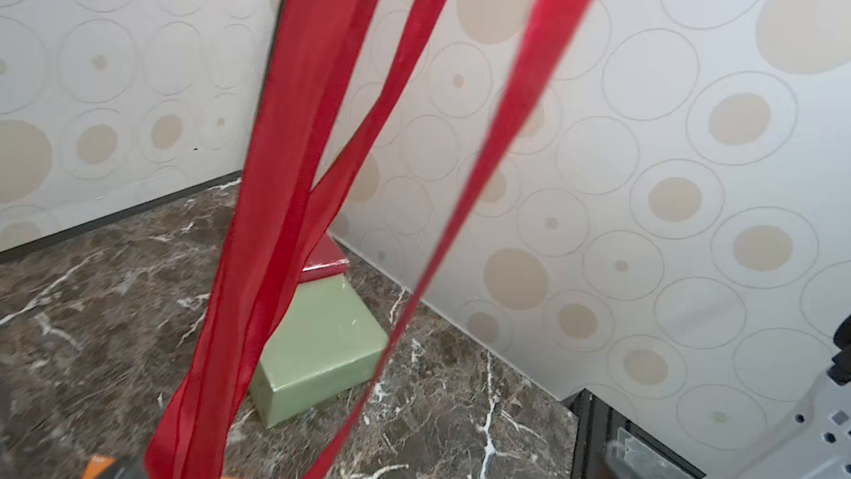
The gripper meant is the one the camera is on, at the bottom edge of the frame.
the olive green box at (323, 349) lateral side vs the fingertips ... left
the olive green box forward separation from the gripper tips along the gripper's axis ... 34.7cm
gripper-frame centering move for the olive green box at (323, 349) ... 5.3cm to the left, 27.2cm down
